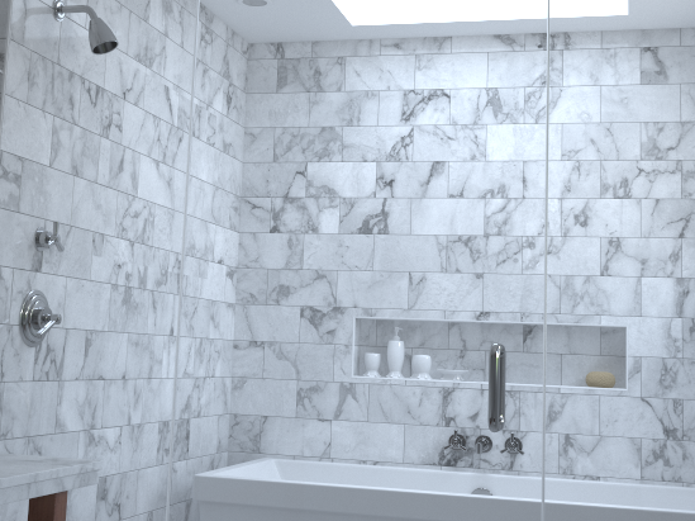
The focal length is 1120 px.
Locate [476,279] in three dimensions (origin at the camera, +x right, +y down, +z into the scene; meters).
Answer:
(0.76, 0.11, 6.70)

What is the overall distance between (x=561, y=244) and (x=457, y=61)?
151 centimetres

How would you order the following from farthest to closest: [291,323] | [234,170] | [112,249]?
[234,170] > [291,323] > [112,249]

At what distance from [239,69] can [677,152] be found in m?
2.95

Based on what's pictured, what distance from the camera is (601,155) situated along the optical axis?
7031 millimetres

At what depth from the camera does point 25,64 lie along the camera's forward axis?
21.0 ft

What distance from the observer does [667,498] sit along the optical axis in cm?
609

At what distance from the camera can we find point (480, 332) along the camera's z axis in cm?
664

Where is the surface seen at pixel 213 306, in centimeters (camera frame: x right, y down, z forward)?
(-80, 27, 673)

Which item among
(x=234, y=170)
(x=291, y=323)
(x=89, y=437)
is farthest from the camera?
(x=234, y=170)

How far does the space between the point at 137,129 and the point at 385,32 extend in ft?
6.34

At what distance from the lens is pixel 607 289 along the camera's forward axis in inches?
261

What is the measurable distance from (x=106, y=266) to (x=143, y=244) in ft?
1.08

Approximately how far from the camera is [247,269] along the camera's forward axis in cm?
704

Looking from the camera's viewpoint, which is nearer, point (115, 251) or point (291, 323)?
point (115, 251)

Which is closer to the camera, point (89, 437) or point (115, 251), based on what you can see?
point (89, 437)

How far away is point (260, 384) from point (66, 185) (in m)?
1.63

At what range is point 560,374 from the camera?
6.50 meters

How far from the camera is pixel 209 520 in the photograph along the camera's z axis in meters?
5.71

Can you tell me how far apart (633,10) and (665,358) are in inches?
91.3

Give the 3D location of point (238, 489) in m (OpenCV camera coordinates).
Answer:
(-0.55, 1.14, 5.68)

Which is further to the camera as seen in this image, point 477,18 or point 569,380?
point 477,18

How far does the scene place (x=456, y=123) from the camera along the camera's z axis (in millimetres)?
7240
